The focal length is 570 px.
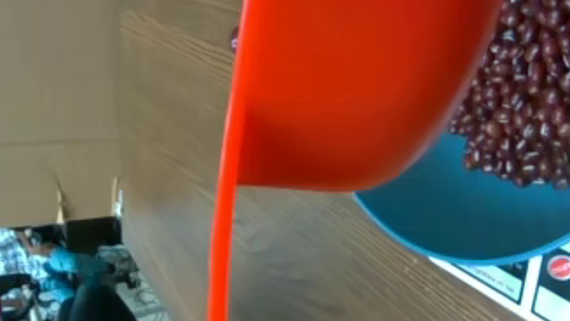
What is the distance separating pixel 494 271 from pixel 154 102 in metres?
0.605

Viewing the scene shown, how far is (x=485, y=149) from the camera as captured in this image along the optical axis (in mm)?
258

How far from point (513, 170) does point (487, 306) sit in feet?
0.379

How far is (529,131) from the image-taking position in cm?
24.2

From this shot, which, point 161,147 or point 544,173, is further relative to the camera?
point 161,147

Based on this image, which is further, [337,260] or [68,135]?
[68,135]

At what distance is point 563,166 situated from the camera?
23.6 centimetres

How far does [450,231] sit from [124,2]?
0.792m

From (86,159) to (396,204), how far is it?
0.825 m

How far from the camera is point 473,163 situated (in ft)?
0.859

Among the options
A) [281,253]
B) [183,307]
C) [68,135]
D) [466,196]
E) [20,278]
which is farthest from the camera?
[68,135]

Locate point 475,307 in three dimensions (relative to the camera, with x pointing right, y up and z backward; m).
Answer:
(0.111, -0.087, -0.337)

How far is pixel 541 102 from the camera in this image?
0.774ft

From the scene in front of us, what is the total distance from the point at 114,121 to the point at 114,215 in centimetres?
18.8

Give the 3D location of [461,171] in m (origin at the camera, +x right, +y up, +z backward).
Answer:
(0.079, -0.006, -0.265)

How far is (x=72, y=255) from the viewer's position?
3.376 metres

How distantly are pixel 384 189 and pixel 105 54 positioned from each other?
2.547ft

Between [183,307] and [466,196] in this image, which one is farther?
[183,307]

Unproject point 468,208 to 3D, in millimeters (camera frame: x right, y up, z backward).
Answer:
(76, -21, -246)

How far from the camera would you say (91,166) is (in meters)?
0.985

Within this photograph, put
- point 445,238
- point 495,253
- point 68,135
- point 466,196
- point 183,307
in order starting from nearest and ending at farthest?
1. point 495,253
2. point 445,238
3. point 466,196
4. point 183,307
5. point 68,135

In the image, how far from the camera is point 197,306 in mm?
736

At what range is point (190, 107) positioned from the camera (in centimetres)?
69.2
